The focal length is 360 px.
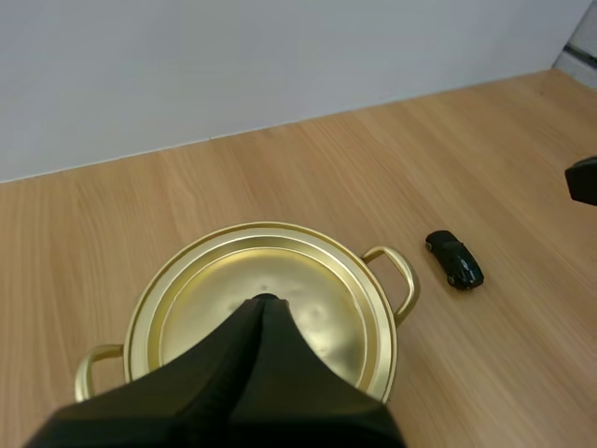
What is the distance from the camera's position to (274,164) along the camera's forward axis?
43.5cm

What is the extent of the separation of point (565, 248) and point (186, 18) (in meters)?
0.452

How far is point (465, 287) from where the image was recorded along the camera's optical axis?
334 millimetres

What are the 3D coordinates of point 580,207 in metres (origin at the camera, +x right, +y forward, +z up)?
(0.326, 0.425, 0.018)

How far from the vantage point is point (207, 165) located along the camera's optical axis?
42.6cm

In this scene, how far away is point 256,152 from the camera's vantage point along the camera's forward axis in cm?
44.6

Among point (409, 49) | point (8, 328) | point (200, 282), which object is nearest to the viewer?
point (200, 282)

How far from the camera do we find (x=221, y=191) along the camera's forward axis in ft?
1.319

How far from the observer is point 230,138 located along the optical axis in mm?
458

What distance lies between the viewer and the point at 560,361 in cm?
30.8

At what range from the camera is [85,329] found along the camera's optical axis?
0.296 meters

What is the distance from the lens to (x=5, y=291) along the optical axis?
311 millimetres

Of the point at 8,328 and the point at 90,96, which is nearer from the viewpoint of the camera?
the point at 8,328

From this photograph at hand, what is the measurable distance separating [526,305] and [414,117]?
0.292 meters

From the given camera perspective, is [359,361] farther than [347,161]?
No

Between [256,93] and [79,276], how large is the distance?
27.2cm

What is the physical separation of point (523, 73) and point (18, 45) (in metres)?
0.697

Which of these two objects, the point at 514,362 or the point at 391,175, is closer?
the point at 514,362

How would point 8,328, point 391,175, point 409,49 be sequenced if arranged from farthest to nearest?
point 409,49 > point 391,175 > point 8,328

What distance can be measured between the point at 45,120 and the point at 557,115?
671 millimetres

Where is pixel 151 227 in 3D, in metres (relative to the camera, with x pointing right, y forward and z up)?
(-0.155, 0.366, -0.004)

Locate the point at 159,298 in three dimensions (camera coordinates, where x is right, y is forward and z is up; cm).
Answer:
(-9.8, 24.3, -5.0)

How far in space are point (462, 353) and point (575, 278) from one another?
159 millimetres
